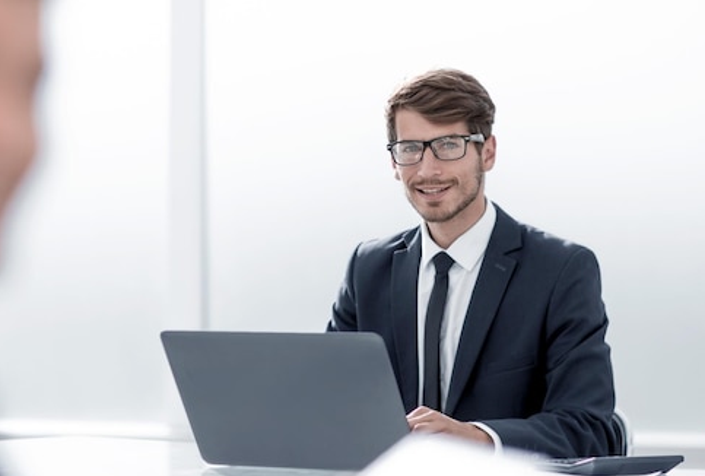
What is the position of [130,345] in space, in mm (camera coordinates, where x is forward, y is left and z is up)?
(5536, 908, -439)

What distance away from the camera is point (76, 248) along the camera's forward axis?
18.6 ft

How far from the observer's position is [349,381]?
2249 millimetres

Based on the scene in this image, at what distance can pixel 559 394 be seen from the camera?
2946 mm

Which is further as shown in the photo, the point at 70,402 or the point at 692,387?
the point at 70,402

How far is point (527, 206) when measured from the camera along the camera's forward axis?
491 centimetres

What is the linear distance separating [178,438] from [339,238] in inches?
39.8

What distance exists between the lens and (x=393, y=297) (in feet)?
10.8

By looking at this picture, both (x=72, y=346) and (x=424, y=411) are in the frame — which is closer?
(x=424, y=411)

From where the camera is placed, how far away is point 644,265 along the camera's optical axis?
4.79m

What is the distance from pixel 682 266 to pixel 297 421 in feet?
8.94

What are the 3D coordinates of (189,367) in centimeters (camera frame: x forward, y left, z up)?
(243, 29, -23)

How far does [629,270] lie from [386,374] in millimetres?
2731

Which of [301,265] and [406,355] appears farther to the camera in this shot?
[301,265]

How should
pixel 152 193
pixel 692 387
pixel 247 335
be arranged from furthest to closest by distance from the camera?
pixel 152 193 → pixel 692 387 → pixel 247 335

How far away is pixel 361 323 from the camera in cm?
334

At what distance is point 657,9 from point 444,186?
1.81 metres

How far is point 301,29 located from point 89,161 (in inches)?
42.1

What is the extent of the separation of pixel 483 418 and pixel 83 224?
3015 millimetres

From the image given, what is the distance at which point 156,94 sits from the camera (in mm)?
5534

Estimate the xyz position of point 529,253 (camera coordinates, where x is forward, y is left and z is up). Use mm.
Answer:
(3200, -414, -36)

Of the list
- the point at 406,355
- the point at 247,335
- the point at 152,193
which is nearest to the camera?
the point at 247,335

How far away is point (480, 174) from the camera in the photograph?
3.32m
